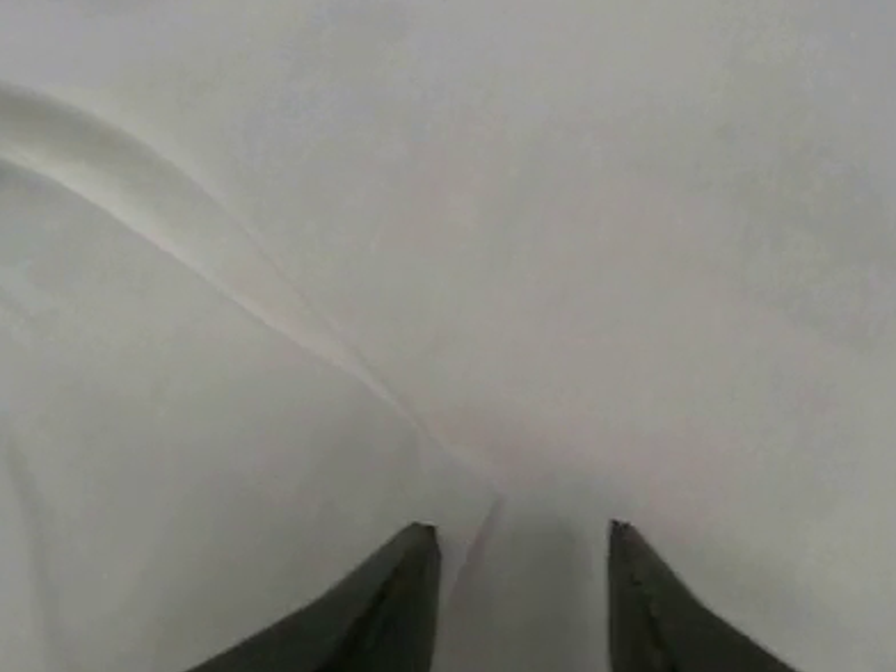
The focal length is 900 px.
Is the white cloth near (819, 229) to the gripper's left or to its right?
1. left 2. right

2

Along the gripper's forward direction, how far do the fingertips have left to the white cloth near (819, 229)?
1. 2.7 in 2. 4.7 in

1

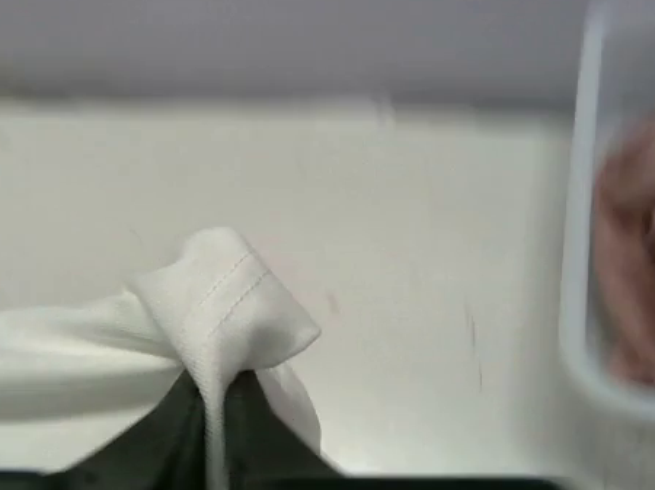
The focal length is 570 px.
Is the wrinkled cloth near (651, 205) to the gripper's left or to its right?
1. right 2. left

1

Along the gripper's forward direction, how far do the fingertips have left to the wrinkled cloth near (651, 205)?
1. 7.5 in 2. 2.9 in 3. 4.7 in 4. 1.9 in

1

